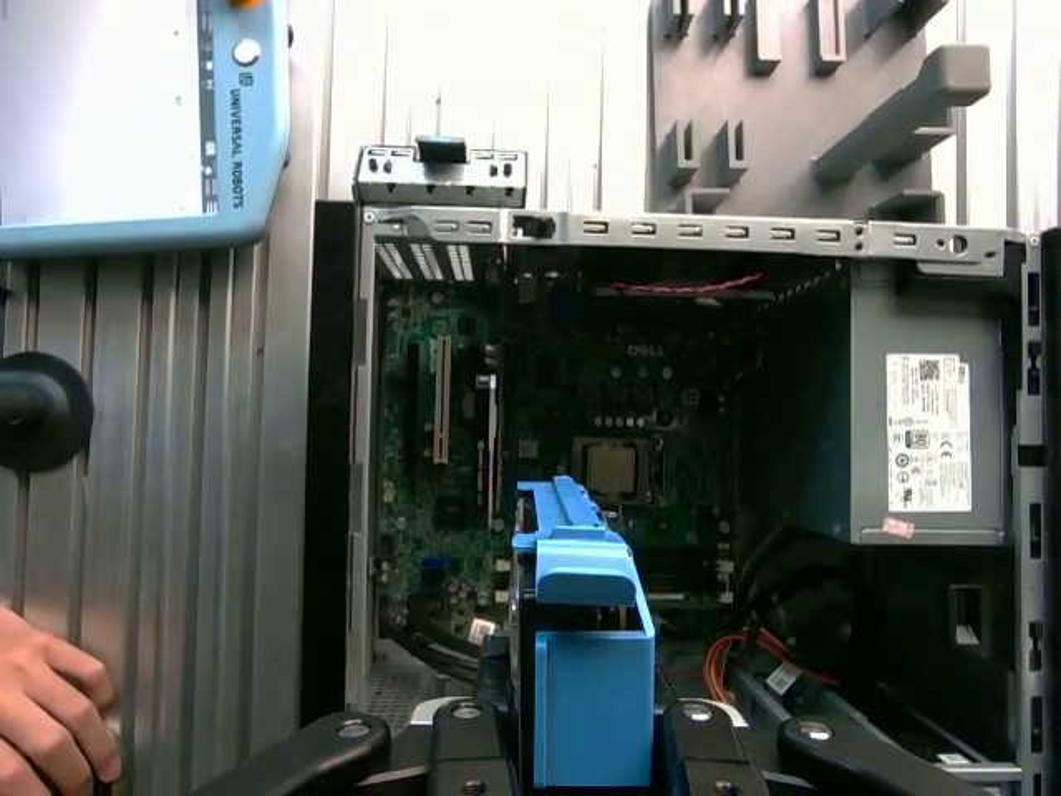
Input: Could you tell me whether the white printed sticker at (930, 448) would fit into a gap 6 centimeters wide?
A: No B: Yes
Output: B: Yes
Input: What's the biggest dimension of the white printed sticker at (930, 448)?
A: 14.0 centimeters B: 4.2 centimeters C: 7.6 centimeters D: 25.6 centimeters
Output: C: 7.6 centimeters
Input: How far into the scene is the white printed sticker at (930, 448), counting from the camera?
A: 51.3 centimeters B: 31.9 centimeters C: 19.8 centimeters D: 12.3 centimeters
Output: B: 31.9 centimeters
